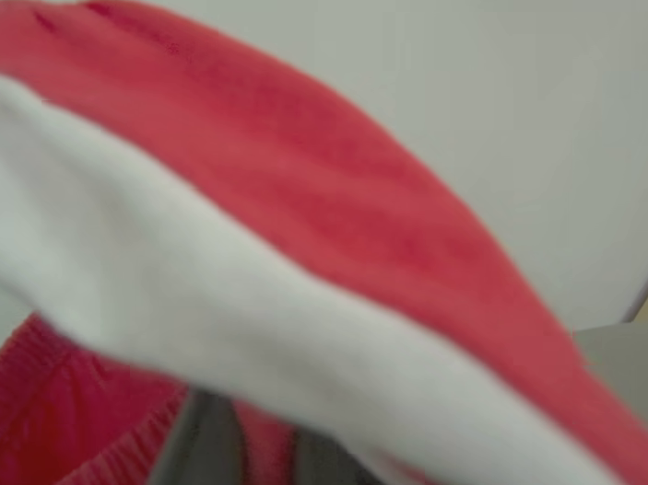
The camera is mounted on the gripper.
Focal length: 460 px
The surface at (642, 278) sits 93.4 centimeters from the camera.
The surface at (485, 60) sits 59.0 centimeters from the camera.
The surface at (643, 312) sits 99.0 centimeters from the camera.
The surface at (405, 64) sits 55.4 centimeters from the camera.
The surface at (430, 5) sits 53.3 centimeters from the camera.
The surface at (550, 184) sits 72.6 centimeters from the camera.
